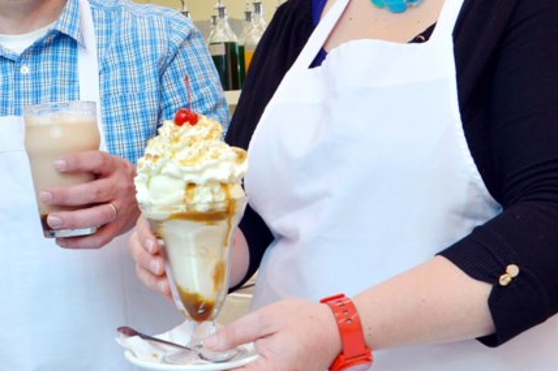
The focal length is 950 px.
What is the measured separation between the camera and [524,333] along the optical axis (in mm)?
1160

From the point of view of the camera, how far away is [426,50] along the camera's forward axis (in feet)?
3.88

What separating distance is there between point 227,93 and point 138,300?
5.52ft

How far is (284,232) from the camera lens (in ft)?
4.25

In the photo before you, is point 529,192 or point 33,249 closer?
point 529,192

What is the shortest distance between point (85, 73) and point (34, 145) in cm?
58

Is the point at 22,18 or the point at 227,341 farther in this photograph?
the point at 22,18

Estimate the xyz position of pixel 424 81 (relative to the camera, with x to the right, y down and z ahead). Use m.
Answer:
(0.18, -0.13, 1.17)

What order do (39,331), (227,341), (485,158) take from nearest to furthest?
(227,341)
(485,158)
(39,331)

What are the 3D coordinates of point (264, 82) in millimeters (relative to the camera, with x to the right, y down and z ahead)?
(-22, -150, 1385)

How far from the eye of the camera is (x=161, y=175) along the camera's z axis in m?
1.01

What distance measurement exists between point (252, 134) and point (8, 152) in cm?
59

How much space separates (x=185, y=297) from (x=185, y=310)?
0.02 metres

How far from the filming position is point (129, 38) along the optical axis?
1816mm

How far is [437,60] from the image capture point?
1170 millimetres

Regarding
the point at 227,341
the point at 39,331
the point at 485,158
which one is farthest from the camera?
the point at 39,331

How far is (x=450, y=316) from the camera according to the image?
981 millimetres

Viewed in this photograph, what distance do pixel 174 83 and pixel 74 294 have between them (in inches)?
17.5

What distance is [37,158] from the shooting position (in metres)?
1.23

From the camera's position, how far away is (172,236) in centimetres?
103

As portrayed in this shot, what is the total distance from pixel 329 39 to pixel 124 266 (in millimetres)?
627

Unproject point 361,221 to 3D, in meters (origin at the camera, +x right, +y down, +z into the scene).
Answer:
(0.10, 0.04, 1.20)

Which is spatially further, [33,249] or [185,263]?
[33,249]
